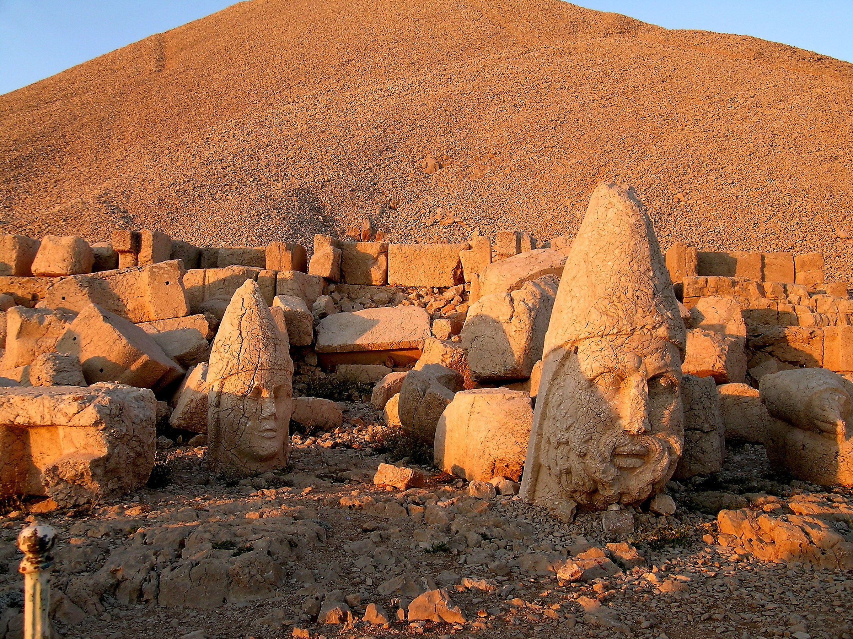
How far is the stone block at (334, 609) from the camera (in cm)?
480.0
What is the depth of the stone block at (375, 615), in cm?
466.0
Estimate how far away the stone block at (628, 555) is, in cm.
585.0
